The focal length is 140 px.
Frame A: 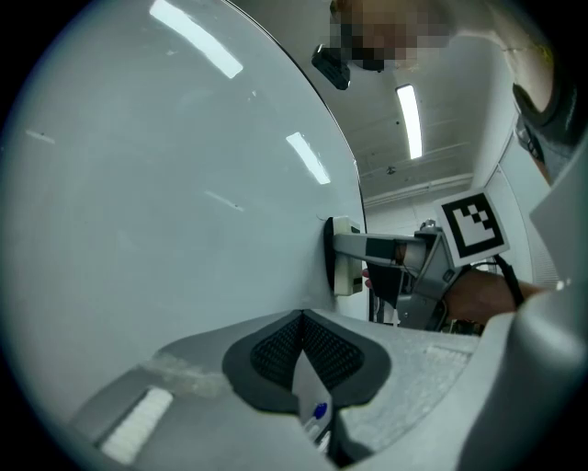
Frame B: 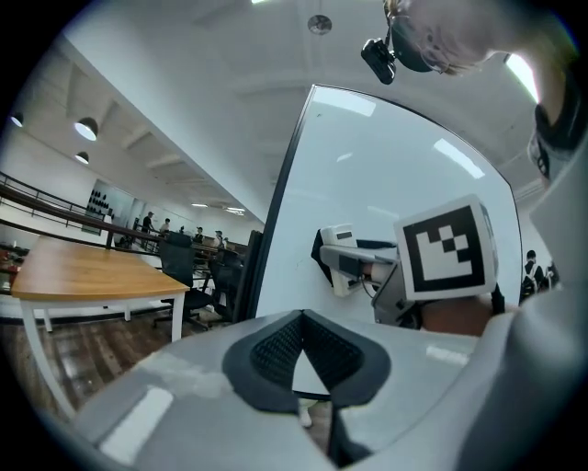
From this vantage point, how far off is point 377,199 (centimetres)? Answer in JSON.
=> {"answer_cm": 29.7}
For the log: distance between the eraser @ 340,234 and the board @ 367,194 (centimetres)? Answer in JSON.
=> {"answer_cm": 16.4}
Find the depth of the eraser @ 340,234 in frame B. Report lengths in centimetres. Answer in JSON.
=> {"answer_cm": 20.9}
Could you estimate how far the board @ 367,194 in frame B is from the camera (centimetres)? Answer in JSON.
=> {"answer_cm": 29.7}
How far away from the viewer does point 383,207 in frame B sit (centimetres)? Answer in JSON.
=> {"answer_cm": 29.4}
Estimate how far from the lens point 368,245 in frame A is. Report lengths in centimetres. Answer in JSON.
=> {"answer_cm": 14.4}
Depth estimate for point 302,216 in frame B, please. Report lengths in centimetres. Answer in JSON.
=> {"answer_cm": 27.9}
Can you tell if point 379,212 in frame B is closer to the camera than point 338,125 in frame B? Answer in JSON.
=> {"answer": true}
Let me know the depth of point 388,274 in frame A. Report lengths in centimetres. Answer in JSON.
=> {"answer_cm": 16.0}
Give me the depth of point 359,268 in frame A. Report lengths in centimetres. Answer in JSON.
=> {"answer_cm": 19.2}
